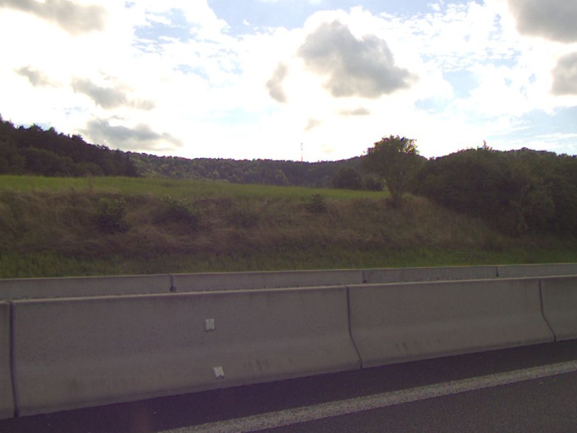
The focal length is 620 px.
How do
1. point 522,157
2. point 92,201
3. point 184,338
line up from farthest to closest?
point 522,157, point 92,201, point 184,338

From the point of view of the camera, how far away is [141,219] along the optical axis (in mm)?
27531

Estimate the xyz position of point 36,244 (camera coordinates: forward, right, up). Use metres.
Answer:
(13.88, -5.82, -0.61)

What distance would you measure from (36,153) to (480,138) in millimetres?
41843

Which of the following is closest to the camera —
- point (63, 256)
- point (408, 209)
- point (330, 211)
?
point (63, 256)

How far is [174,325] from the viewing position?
5.56m

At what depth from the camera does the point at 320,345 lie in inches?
255

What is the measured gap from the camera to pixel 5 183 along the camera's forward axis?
12.7 meters

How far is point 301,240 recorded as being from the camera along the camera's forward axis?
31087 millimetres

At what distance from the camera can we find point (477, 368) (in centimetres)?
672

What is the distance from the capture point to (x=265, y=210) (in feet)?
104

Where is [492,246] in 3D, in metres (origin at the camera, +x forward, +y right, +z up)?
(40.26, 12.49, -1.74)

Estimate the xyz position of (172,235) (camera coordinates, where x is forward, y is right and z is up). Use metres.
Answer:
(27.01, -5.11, -0.79)

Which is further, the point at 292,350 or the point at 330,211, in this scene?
the point at 330,211

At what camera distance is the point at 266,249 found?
96.5 feet

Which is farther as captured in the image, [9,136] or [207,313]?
[9,136]

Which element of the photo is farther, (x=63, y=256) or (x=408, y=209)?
(x=408, y=209)

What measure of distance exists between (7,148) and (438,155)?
119 feet

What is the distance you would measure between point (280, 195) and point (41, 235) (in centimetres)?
2187

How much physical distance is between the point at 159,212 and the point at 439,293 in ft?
71.2

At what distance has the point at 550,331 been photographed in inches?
346

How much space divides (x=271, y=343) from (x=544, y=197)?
41723mm

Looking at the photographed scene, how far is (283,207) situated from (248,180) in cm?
831
